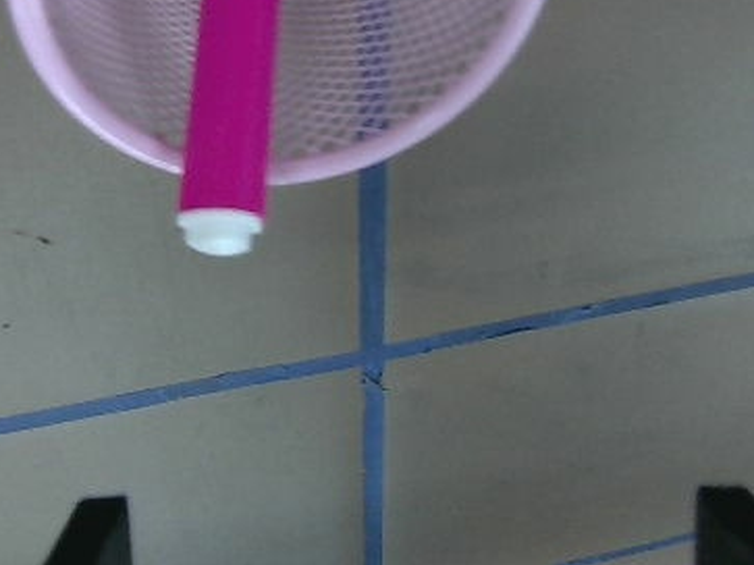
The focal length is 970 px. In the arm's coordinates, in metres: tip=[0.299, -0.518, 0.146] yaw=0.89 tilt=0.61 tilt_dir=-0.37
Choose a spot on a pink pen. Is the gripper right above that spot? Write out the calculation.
Pink pen: at (223, 190)
Where the gripper would land: (256, 34)
Offset right in the picture: about -0.021 m
Offset up in the picture: about 0.039 m (measured in the arm's xy plane; from this camera angle, the point appears below the landing spot)
Picture right, in the arm's axes = (cos(yaw), sin(yaw)) = (cos(0.89), sin(0.89)) = (0.629, 0.777)
Picture up, in the arm's axes = (-sin(yaw), cos(yaw)) = (-0.777, 0.629)
Move = offset right * picture right + offset up * picture up = -0.021 * (0.629, 0.777) + 0.039 * (-0.777, 0.629) = (-0.044, 0.008) m
New position = tip + move = (0.299, -0.518) + (-0.044, 0.008) = (0.255, -0.510) m
Length of the move = sqrt((-0.044)^2 + 0.008^2) = 0.045 m
Lined up (within 0.02 m)? 0.045 >= 0.02, so no
